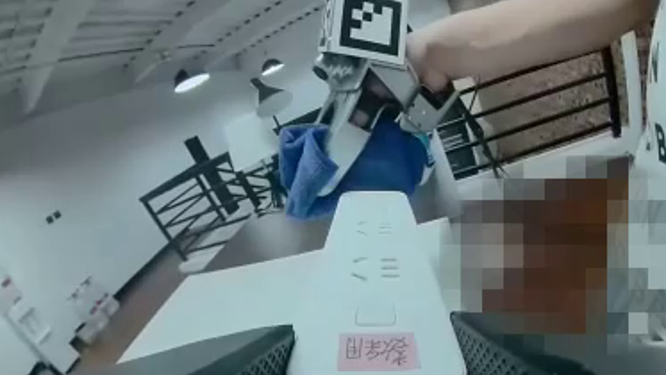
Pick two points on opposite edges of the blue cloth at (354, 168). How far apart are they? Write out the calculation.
Actual size ≈ 14.3 cm
Endpoints: (281, 173), (425, 164)
Size in the image = √((425 - 281)² + (173 - 164)²) = 144 px
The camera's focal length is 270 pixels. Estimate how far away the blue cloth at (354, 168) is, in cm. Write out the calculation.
Distance = focal length · actual size / size in the image = 270 · 14.3 / 144 = 26.8 cm
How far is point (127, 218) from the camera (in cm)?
305.4
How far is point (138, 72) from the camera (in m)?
3.446
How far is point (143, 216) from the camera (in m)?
3.268
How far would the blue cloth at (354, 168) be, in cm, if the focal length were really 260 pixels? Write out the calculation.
Distance = focal length · actual size / size in the image = 260 · 14.3 / 144 = 25.8 cm
